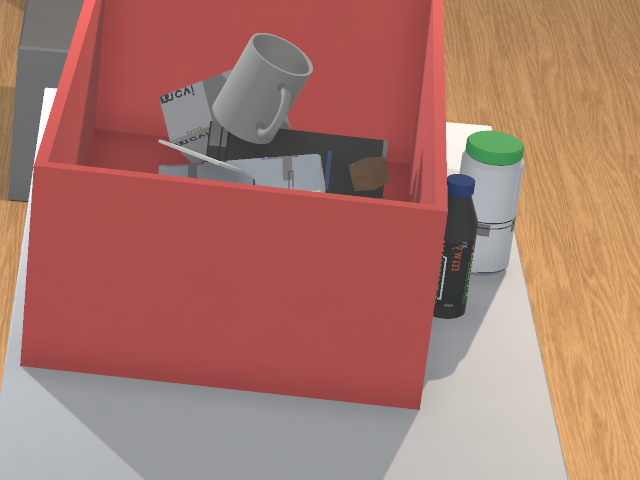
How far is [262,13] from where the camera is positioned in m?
3.204

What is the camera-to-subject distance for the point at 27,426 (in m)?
2.642

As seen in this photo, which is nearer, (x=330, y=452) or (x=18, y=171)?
(x=330, y=452)

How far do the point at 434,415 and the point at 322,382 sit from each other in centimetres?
11.6

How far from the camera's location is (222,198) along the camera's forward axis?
2660 millimetres

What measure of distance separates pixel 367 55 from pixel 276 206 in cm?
59.8

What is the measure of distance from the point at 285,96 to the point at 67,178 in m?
0.396

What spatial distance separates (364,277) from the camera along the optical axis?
2.692 m

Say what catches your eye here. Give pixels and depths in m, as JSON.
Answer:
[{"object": "mug", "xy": [262, 88], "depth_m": 3.001}, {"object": "cube", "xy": [369, 173], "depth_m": 3.030}]

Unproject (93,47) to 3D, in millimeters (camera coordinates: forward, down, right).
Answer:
(3104, -216, -254)

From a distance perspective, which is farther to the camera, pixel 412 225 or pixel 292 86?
pixel 292 86

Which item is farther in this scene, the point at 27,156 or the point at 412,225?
the point at 27,156

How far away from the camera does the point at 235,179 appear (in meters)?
2.925

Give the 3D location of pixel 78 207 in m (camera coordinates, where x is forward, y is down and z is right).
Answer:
(2.669, -0.031, -0.233)

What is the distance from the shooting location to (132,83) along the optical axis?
10.656 ft

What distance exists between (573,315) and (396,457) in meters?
2.245

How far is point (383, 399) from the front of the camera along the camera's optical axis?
2.750 meters

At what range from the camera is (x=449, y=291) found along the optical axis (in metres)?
2.923
